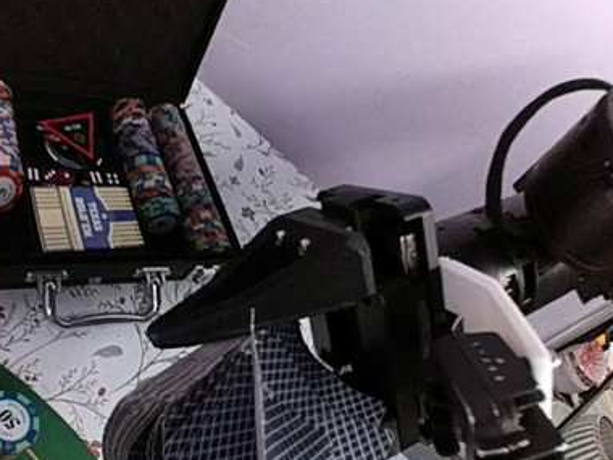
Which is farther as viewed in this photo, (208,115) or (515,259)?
(208,115)

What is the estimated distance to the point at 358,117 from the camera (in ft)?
2.39

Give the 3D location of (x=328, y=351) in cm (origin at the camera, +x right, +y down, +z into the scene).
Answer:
(1.0, 5.2, 23.3)

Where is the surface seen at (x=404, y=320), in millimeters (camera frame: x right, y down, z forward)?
(34, 31, 189)

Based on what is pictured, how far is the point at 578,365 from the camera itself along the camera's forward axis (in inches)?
31.29

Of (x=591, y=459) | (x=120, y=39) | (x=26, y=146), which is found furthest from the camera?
(x=591, y=459)

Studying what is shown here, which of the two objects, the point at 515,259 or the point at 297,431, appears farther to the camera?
the point at 515,259

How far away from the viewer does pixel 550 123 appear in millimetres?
649

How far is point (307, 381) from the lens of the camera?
0.19m

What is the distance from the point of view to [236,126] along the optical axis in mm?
699

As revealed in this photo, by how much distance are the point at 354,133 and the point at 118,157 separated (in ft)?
1.15

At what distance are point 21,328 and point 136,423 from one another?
281mm

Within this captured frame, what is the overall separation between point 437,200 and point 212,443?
0.65 m

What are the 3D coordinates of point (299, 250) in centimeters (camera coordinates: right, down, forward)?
(-0.3, 0.7, 19.4)

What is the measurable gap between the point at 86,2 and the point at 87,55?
0.183ft

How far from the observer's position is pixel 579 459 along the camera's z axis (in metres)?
0.66

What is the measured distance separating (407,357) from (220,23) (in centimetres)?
64.4

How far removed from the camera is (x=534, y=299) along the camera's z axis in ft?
0.75

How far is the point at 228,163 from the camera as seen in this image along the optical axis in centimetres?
64.0

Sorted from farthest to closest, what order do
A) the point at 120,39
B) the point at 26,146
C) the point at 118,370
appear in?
the point at 120,39, the point at 26,146, the point at 118,370

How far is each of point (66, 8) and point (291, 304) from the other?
420 millimetres

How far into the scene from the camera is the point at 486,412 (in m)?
0.12
